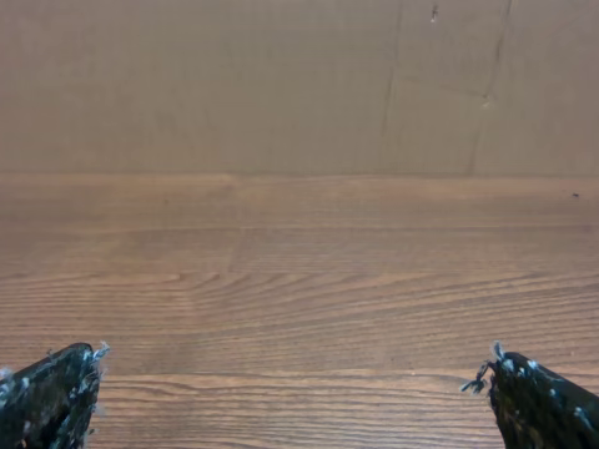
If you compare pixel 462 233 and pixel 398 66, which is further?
pixel 398 66

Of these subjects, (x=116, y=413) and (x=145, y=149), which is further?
(x=145, y=149)

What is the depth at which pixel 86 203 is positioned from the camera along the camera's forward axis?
523 millimetres

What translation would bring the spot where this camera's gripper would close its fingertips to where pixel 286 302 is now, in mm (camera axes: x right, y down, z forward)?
(-11, 37, 272)

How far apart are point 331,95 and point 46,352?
0.453m

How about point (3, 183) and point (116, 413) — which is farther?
point (3, 183)

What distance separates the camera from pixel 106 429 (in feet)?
0.848

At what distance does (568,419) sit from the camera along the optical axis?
0.070 metres

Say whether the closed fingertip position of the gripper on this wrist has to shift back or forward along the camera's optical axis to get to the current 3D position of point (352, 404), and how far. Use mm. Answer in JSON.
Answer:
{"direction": "forward", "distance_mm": 183}

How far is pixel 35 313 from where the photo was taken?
348 millimetres

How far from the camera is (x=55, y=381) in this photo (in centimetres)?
7.9

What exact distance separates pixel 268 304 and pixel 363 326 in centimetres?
8.5

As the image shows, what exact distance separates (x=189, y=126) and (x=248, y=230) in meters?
0.210

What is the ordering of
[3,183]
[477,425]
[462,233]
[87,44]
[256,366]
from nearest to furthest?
[477,425] < [256,366] < [462,233] < [87,44] < [3,183]

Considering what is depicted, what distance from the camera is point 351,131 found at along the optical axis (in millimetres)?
599

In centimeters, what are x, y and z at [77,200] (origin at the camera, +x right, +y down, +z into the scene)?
(-29.2, -3.2, 53.3)

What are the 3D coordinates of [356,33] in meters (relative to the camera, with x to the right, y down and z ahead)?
(0.075, -0.254, 0.535)

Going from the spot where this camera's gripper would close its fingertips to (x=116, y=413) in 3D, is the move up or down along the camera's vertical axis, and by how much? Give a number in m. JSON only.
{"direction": "down", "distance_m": 0.092}

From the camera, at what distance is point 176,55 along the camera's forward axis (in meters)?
0.540

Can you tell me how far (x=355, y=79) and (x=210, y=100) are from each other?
20.4cm

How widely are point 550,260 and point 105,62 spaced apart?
600 mm

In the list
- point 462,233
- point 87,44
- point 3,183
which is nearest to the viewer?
point 462,233

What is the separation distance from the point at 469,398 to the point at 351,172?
15.85 inches

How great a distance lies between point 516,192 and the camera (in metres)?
0.583

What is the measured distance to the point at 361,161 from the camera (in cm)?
62.2

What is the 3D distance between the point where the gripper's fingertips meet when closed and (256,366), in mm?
224

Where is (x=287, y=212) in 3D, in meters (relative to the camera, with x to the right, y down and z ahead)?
(-0.015, -0.015, 0.514)
